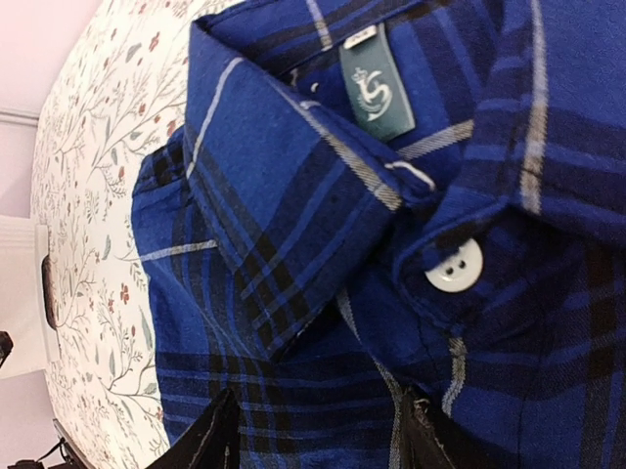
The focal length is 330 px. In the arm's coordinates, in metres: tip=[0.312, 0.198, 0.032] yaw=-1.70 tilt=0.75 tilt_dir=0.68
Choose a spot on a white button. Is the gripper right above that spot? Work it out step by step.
White button: pixel (455, 274)
Going straight down, the gripper lands at: (322, 401)
Gap right in the picture ≈ 0.041 m
Gap up in the picture ≈ 0.042 m
Picture right, in the arm's axes = (cos(yaw), sin(yaw)) = (cos(-1.70), sin(-1.70)) = (-0.129, -0.992)
Picture up, in the arm's axes = (-sin(yaw), cos(yaw)) = (0.992, -0.129)
Move = gap right × picture right + gap up × picture up = 0.041 × (-0.129, -0.992) + 0.042 × (0.992, -0.129) = (0.036, -0.046) m
Target = tip + move = (0.312, 0.198) + (0.036, -0.046) = (0.348, 0.152) m
Length of the move = √(0.036² + (-0.046)²) = 0.058 m
Lined up (within 0.02 m)? 0.058 ≥ 0.02, so no
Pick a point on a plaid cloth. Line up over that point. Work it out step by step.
Plaid cloth: pixel (288, 243)
Going straight down, the gripper lands at: (322, 401)
Gap right in the picture ≈ 0.000 m
Gap up in the picture ≈ 0.049 m
Picture right, in the arm's axes = (cos(yaw), sin(yaw)) = (cos(-1.70), sin(-1.70)) = (-0.129, -0.992)
Picture up, in the arm's axes = (-sin(yaw), cos(yaw)) = (0.992, -0.129)
Move = gap right × picture right + gap up × picture up = 0.000 × (-0.129, -0.992) + 0.049 × (0.992, -0.129) = (0.049, -0.006) m
Target = tip + move = (0.312, 0.198) + (0.049, -0.006) = (0.361, 0.192) m
Length of the move = √(0.049² + (-0.006)²) = 0.049 m
Lined up to begin with (within 0.02 m)? 0.049 ≥ 0.02, so no
